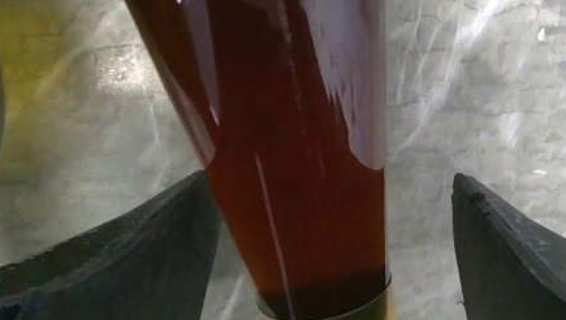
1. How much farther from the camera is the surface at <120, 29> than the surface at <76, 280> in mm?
approximately 71 mm
